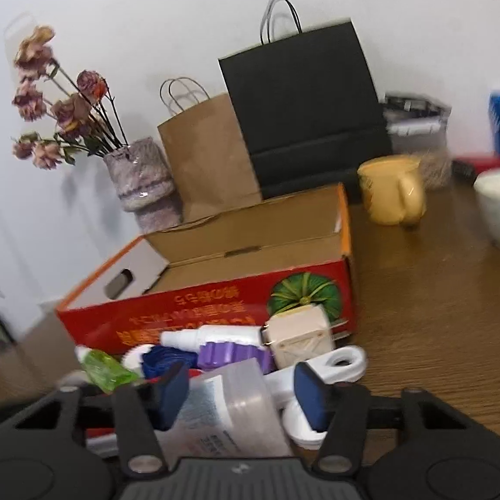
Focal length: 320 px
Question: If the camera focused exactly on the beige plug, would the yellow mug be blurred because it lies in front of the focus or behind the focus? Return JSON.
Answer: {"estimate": "behind the focus"}

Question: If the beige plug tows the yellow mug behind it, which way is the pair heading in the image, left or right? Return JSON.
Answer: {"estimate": "left"}

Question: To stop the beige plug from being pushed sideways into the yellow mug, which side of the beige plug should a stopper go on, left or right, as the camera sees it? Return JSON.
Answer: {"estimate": "right"}

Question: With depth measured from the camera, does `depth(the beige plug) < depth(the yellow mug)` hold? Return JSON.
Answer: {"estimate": "yes"}

